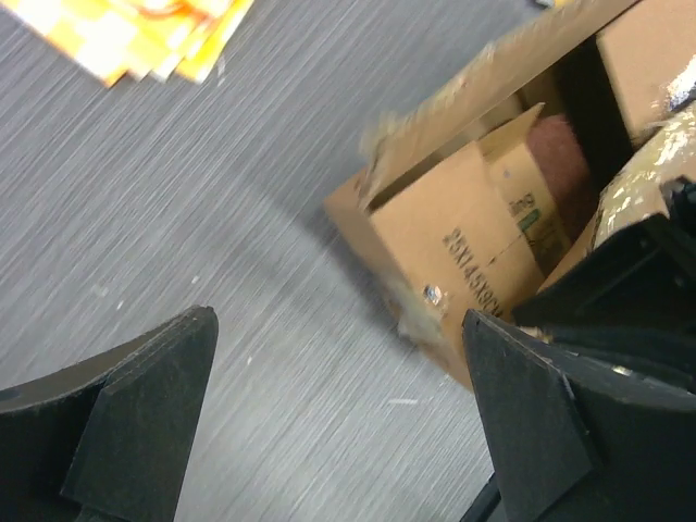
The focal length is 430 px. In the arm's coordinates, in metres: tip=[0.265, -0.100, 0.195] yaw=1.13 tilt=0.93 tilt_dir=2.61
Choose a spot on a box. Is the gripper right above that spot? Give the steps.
Box: at (426, 214)
Where the gripper would land: (312, 297)
Error right in the image ≈ 0.057 m
Error up in the image ≈ 0.049 m
Image right, in the arm's axes = (cos(yaw), sin(yaw)) = (cos(1.13), sin(1.13)) = (0.427, 0.904)
Image up, in the arm's axes = (-sin(yaw), cos(yaw)) = (-0.904, 0.427)
Move = error right × image right + error up × image up = 0.057 × (0.427, 0.904) + 0.049 × (-0.904, 0.427) = (-0.020, 0.072) m
Target = tip + move = (0.265, -0.100) + (-0.020, 0.072) = (0.245, -0.028) m
Distance to move = √((-0.020)² + 0.072²) = 0.075 m
Lined up (within 0.02 m)? 0.075 ≥ 0.02, so no
